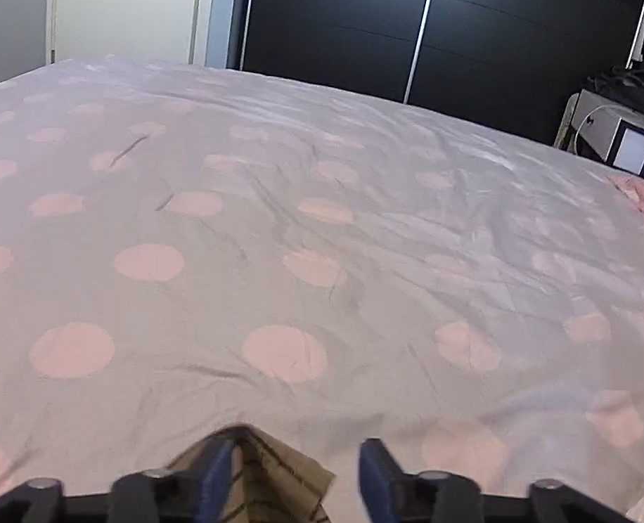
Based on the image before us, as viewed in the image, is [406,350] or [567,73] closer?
[406,350]

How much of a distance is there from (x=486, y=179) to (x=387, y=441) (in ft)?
2.18

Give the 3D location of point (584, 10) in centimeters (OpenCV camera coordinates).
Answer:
(107.0, -105.4, 179.1)

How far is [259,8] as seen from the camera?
6.758ft

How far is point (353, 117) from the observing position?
1081 mm

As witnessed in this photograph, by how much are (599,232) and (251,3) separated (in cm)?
179.3

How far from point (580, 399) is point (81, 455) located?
424mm

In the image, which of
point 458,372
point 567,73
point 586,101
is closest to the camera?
point 458,372

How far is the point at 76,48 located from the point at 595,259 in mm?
2371

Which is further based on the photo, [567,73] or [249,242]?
[567,73]

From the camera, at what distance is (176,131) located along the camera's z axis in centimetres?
83.3

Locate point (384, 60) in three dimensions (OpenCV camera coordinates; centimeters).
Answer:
(26.0, -83.8, 207.2)

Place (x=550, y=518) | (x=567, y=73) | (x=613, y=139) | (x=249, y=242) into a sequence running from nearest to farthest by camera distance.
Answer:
(x=550, y=518)
(x=249, y=242)
(x=613, y=139)
(x=567, y=73)

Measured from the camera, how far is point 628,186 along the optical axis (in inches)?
43.36

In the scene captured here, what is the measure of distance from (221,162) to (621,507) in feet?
2.14

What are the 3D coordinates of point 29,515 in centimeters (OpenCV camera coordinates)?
(-4.7, 3.9, 6.7)

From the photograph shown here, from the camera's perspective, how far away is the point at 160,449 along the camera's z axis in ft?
1.04

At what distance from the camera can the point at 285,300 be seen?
0.49 metres

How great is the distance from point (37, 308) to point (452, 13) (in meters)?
2.00

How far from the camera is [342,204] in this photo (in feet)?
2.26

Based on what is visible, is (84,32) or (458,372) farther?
(84,32)

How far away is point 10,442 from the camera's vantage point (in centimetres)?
29.1

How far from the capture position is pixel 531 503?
0.08 meters
